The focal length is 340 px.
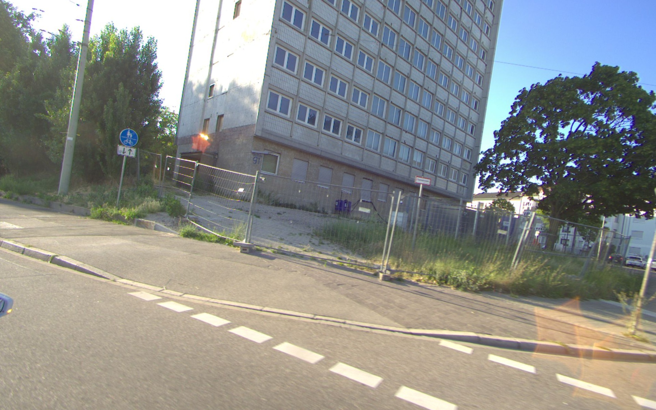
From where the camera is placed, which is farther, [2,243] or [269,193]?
[269,193]

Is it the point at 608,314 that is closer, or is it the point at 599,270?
the point at 608,314

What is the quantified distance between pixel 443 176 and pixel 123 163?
93.6ft

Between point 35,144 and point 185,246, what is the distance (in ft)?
63.5

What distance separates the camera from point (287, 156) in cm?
2182

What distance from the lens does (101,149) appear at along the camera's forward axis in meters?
15.8

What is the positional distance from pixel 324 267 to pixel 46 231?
7.18 meters

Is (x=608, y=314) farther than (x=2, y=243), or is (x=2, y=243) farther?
(x=608, y=314)

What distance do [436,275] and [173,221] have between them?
812 cm

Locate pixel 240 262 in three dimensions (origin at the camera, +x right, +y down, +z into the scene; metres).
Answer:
(-1.95, 1.01, 7.34)

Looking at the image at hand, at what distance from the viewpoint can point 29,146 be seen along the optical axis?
2116cm

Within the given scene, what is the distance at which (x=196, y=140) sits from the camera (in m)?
27.3

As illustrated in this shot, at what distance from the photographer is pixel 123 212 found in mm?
11265

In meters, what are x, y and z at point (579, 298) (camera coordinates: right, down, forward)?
(6.82, 2.22, 9.19)

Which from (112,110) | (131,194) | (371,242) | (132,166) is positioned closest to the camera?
(371,242)

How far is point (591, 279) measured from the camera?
10169 mm

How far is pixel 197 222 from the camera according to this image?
1141cm

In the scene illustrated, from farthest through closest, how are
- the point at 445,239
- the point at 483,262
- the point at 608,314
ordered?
the point at 445,239
the point at 483,262
the point at 608,314

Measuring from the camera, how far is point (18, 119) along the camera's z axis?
64.3 ft

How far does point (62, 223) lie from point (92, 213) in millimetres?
1595

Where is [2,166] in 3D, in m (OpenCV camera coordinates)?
(-19.72, -2.76, 20.36)

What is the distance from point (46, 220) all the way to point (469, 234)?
1393 cm

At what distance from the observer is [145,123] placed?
18.3 meters
